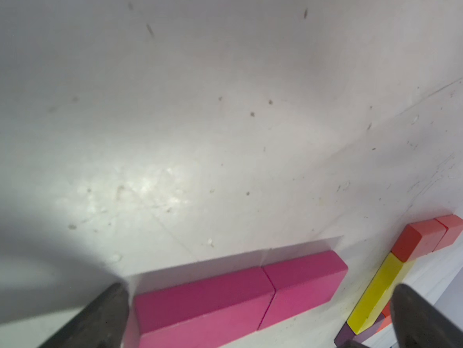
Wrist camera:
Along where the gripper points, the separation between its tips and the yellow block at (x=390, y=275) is 4.1 inches.
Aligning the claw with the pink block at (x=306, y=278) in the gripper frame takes 0.9 inches right and 1.4 inches down.
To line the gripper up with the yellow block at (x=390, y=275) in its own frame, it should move 4.6 inches right and 4.6 inches down.
